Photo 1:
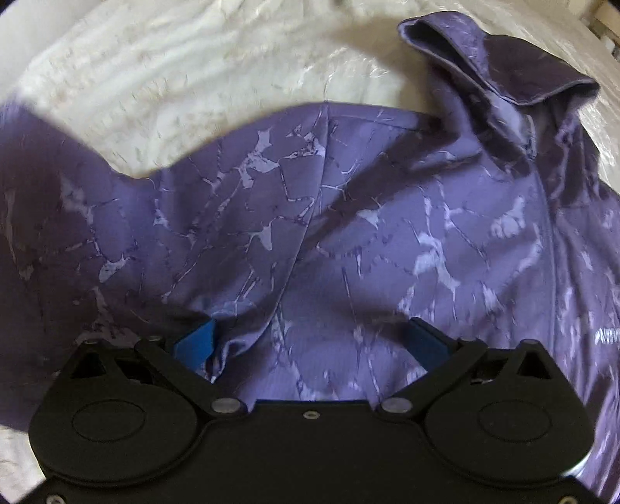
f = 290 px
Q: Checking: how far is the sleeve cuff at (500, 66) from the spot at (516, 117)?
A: Going straight from the sleeve cuff at (500, 66) to the spot at (516, 117) covers 10.6 centimetres.
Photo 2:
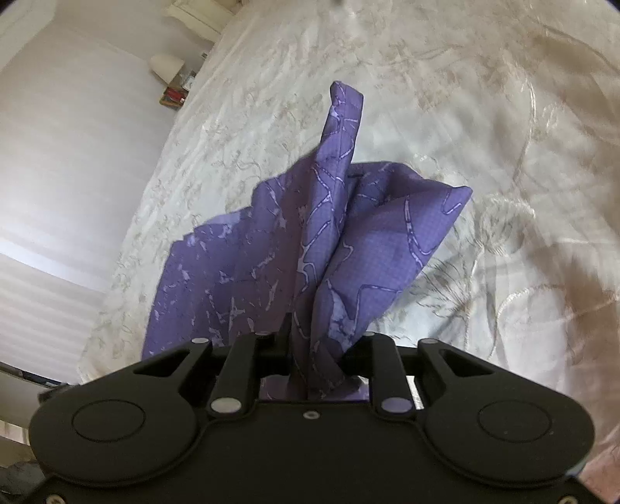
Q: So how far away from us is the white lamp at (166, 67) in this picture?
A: Relative to the camera, the white lamp at (166, 67) sits at a depth of 147.8 centimetres.
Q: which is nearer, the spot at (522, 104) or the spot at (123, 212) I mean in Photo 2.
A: Of the spot at (123, 212) and the spot at (522, 104), the one nearer the lens is the spot at (522, 104).
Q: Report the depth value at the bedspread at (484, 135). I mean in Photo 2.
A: As far as I can tell, the bedspread at (484, 135) is 16.5 centimetres from the camera.
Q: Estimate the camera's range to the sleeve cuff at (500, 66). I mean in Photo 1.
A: The estimated depth of the sleeve cuff at (500, 66) from the camera is 22.2 centimetres.
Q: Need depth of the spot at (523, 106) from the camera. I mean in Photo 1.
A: The spot at (523, 106) has a depth from the camera of 19.7 centimetres.
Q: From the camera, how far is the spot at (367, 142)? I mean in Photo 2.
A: The spot at (367, 142) appears at a camera distance of 24.8 centimetres.
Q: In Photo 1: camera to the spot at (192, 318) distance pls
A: The spot at (192, 318) sits 13.3 centimetres from the camera.
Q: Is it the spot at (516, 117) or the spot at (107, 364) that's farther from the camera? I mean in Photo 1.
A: For the spot at (516, 117) versus the spot at (107, 364), the deeper object is the spot at (516, 117).
